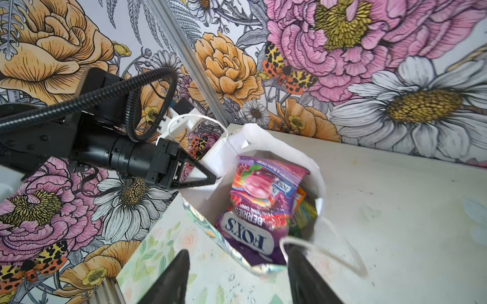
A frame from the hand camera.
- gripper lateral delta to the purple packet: 0.022 metres right
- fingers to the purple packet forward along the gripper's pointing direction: 0.137 metres
